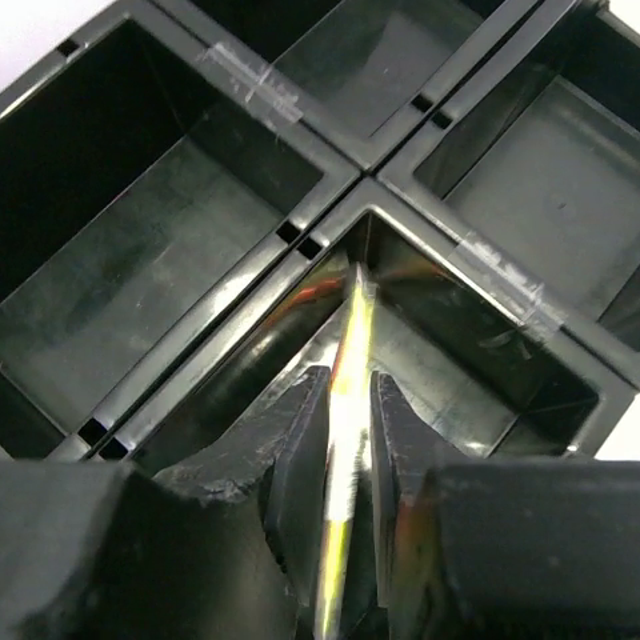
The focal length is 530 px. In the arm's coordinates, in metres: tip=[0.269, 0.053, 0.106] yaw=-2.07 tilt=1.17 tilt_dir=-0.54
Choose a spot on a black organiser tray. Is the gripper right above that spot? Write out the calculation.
Black organiser tray: at (120, 200)
Going straight down, the gripper lands at: (336, 418)
Offset right in the image ≈ -0.110 m
Offset up in the image ≈ 0.105 m
Image right, in the arm's axes = (cos(yaw), sin(yaw)) = (cos(-2.07), sin(-2.07)) = (-0.479, -0.878)
Image up, in the arm's axes = (-sin(yaw), cos(yaw)) = (0.878, -0.479)
Move = offset right × image right + offset up × image up = -0.110 × (-0.479, -0.878) + 0.105 × (0.878, -0.479) = (0.145, 0.046) m
New position = tip + move = (0.269, 0.053) + (0.145, 0.046) = (0.414, 0.099) m
Distance to move = √(0.145² + 0.046²) = 0.152 m
Lined up (within 0.02 m)? 0.152 ≥ 0.02, so no
